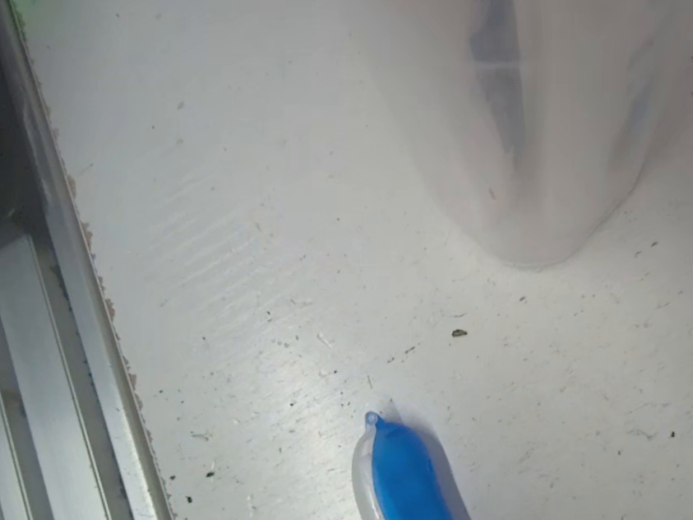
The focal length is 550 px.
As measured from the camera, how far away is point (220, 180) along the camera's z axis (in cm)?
22.9

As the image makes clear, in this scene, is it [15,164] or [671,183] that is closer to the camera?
[671,183]

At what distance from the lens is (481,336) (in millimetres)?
177

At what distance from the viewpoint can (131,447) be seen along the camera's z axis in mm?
204

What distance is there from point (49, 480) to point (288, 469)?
0.092 metres

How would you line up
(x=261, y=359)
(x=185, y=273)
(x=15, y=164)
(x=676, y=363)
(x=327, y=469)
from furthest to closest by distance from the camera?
1. (x=15, y=164)
2. (x=185, y=273)
3. (x=261, y=359)
4. (x=327, y=469)
5. (x=676, y=363)

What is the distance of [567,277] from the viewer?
17.4 cm

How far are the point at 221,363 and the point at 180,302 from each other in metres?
0.029

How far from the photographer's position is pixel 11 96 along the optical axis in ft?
0.868

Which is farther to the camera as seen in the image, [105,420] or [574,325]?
[105,420]

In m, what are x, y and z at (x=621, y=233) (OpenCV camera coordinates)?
(0.091, -0.008, 0.174)

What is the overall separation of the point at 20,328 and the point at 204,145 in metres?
0.098

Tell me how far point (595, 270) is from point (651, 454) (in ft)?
0.188

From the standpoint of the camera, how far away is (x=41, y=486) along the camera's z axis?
209 mm

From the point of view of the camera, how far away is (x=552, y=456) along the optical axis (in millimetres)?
157

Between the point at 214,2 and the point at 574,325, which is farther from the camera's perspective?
the point at 214,2

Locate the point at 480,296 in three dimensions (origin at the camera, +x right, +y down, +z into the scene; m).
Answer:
(0.046, 0.012, 0.181)

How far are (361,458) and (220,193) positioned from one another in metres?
0.111

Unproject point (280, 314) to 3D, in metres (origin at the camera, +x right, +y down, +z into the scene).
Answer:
(-0.021, 0.020, 0.202)

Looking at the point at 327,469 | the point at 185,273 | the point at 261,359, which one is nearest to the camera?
the point at 327,469

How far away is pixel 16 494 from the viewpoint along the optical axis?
0.693ft

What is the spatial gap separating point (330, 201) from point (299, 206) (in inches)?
0.46

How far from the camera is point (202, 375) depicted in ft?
0.670
